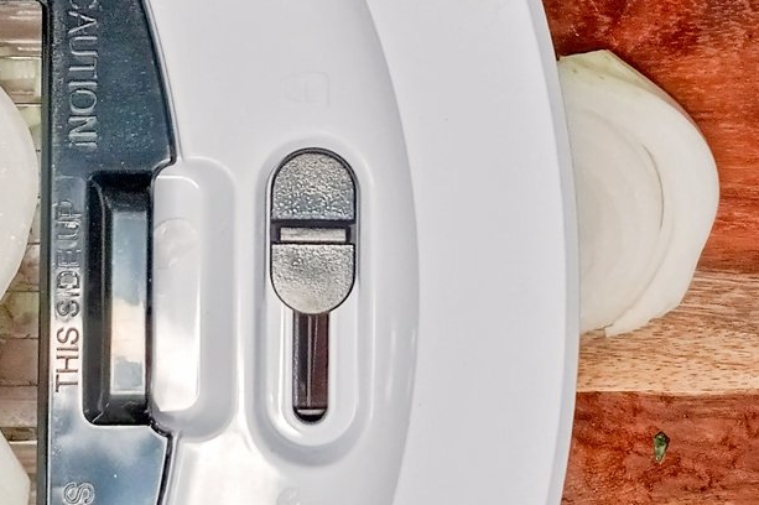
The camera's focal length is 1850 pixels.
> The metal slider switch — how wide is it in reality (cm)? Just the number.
1.2
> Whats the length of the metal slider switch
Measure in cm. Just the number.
4.1
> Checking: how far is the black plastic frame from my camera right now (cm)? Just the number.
27.4
